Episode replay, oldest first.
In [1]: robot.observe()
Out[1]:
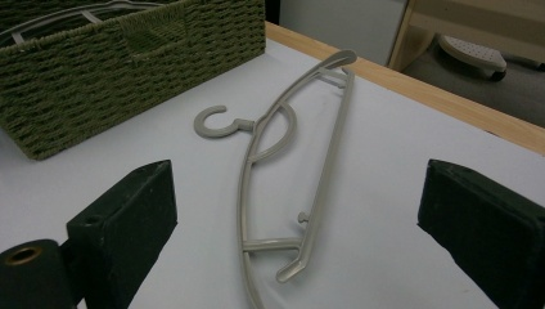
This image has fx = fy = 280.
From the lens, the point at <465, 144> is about 0.336 m away.
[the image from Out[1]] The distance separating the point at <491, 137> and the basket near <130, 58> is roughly 0.453 m.
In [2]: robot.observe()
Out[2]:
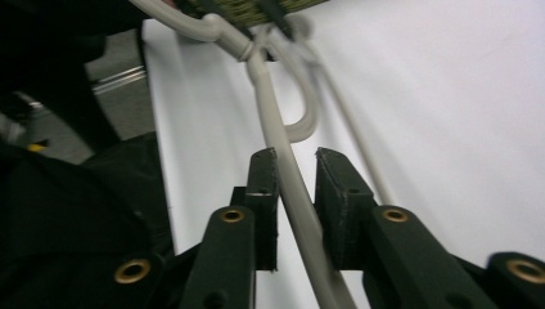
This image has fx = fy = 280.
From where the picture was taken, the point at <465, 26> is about 0.324 m away.
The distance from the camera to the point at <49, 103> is 0.454 m.
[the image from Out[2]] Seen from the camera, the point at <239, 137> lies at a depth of 0.294 m.
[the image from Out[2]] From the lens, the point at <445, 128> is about 0.263 m away.
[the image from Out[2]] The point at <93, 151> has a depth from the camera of 0.580 m.
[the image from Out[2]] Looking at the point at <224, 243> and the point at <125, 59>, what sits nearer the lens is the point at <224, 243>.
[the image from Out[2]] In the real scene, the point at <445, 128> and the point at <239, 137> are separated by 0.201 m, point to point.
